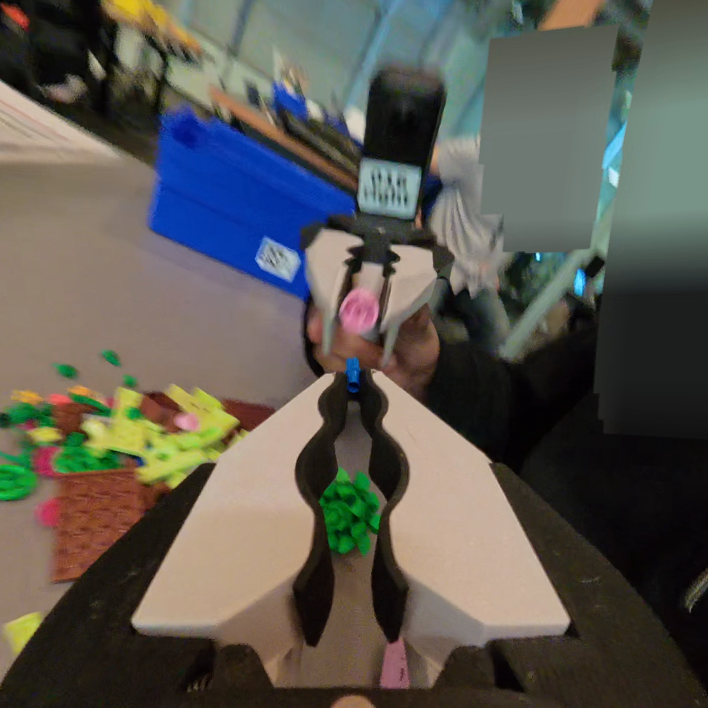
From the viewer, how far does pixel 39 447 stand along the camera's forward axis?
0.208 meters

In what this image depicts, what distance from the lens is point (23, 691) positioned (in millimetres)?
52

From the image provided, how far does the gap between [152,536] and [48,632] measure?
0.019 m

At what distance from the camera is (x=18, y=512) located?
182mm

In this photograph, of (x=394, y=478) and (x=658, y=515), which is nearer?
(x=394, y=478)

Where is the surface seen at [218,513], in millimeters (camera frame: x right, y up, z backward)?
(-25, -29, -79)

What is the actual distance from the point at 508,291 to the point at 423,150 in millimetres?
4828

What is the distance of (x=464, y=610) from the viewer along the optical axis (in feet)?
0.200

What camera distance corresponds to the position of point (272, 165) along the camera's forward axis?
0.667m

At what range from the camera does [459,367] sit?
1.340 feet

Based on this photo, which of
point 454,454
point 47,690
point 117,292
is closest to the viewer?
point 47,690

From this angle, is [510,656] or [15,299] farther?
[15,299]

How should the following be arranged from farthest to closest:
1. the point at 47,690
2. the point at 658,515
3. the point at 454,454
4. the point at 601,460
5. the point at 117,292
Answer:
the point at 117,292, the point at 601,460, the point at 658,515, the point at 454,454, the point at 47,690

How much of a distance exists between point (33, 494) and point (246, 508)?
0.167 meters

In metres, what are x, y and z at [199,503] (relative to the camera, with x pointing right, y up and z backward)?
(-0.029, -0.028, -0.082)

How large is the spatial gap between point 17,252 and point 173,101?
539.2cm

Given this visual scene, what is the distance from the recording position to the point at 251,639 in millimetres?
59

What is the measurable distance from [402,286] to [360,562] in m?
0.158

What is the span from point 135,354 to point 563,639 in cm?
31.3

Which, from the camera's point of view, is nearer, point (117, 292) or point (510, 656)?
point (510, 656)

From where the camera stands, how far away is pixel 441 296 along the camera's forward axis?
6.561ft

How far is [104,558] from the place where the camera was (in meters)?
0.070

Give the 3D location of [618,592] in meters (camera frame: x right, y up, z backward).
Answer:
(0.041, -0.037, -0.064)
